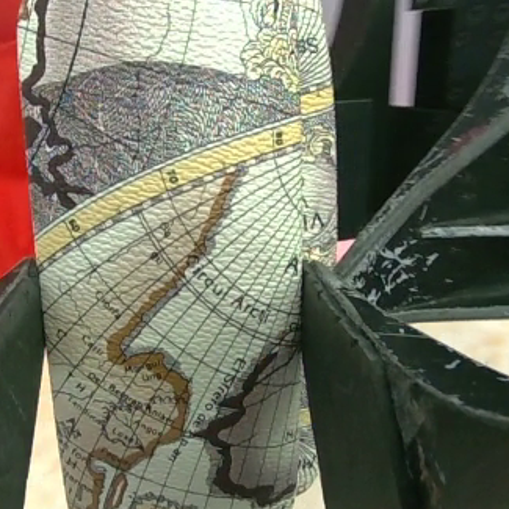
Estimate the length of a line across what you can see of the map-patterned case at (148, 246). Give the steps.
Actual span: about 6.7 cm
Opposite edges: (37, 256), (334, 230)
Span in pixels = sqrt((334 - 37)^2 + (256 - 230)^2) = 298 px
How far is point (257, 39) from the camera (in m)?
0.12
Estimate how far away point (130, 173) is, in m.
0.12
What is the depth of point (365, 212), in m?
0.22
